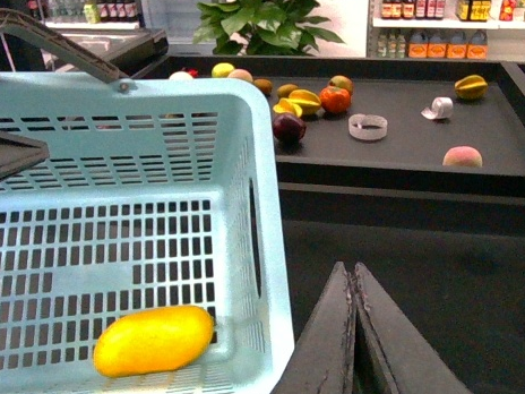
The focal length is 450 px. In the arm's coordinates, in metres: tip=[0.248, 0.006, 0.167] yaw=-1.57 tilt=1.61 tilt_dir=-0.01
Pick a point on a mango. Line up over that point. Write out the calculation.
Mango: at (154, 341)
Going straight down, the gripper lands: below the picture
Gap right in the picture ≈ -0.163 m
Gap up in the picture ≈ 0.240 m
Picture right, in the arm's axes = (cos(yaw), sin(yaw)) = (cos(-1.57), sin(-1.57)) = (0.001, -1.000)
Picture up, in the arm's axes = (-sin(yaw), cos(yaw)) = (1.000, 0.001)
Move = gap right · picture right + gap up · picture up = -0.163 · (0.001, -1.000) + 0.240 · (1.000, 0.001) = (0.240, 0.163) m
New position = tip + move = (0.248, 0.006) + (0.240, 0.163) = (0.488, 0.169) m
Length of the move = √(0.240² + 0.163²) = 0.290 m
Lined up to begin with (within 0.02 m)? 0.290 ≥ 0.02, so no
